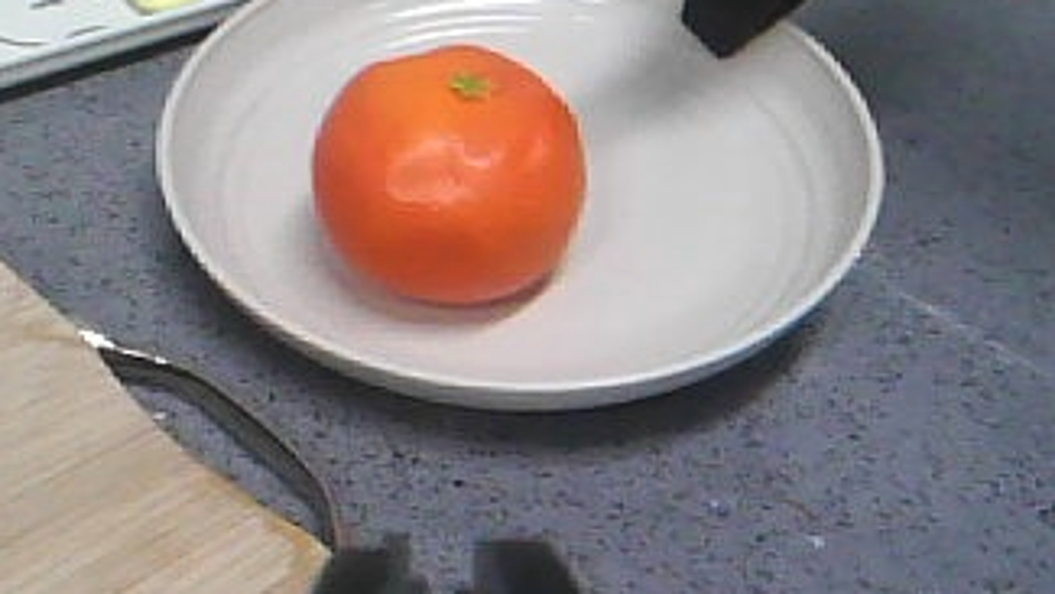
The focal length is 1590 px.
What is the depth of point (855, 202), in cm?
44.7
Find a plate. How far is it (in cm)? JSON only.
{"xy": [738, 170], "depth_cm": 49.0}
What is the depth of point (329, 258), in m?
0.442
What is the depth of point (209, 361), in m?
0.404
